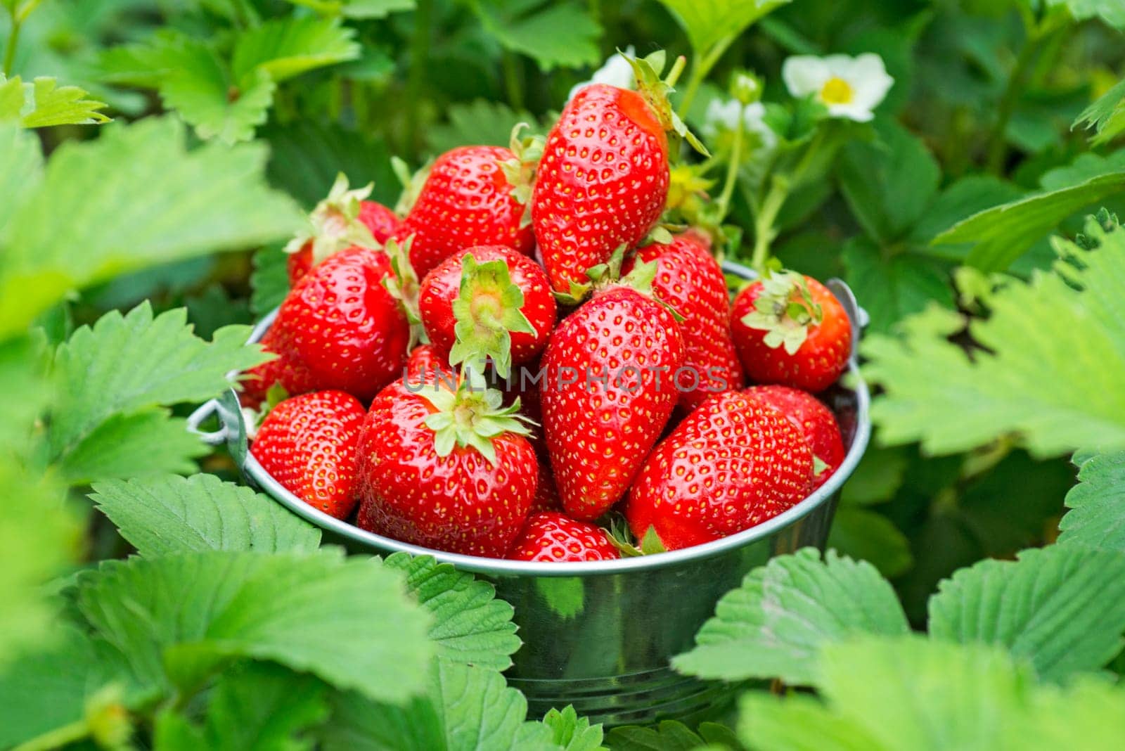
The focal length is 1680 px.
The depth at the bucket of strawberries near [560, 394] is 0.34 meters.
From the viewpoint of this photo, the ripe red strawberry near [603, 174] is 0.34 meters away.
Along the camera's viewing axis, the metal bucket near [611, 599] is 0.32 meters out.
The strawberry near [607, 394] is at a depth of 0.33 meters.
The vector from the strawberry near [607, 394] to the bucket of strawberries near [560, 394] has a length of 0.01 meters.
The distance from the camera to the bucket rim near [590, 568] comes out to 0.31 meters.
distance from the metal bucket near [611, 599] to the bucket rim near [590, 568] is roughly 0.01 meters
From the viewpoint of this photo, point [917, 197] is 0.45 meters away.
